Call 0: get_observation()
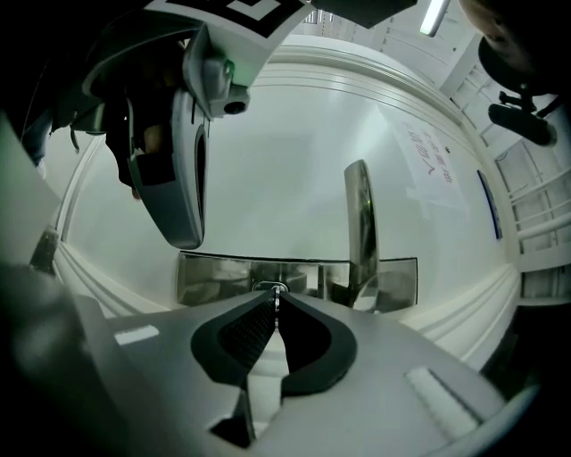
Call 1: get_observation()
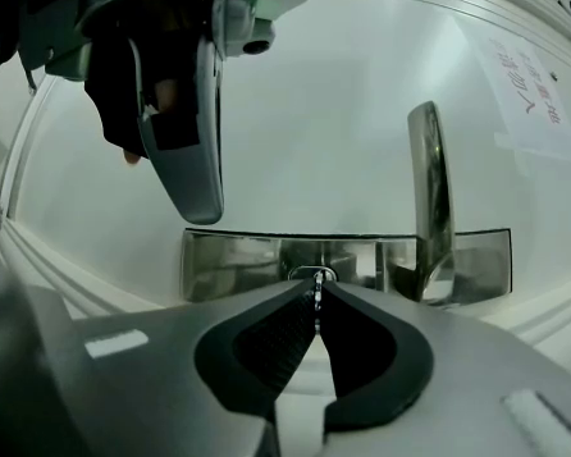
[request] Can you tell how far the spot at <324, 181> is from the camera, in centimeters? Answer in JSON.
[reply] {"answer_cm": 17.2}
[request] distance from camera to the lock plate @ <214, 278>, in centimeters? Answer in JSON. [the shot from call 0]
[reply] {"answer_cm": 14.4}
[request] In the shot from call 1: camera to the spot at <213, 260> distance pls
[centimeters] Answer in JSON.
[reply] {"answer_cm": 18.2}
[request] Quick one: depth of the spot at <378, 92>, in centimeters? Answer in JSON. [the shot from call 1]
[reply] {"answer_cm": 16.0}
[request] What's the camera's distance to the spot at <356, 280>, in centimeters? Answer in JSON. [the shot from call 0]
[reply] {"answer_cm": 9.7}
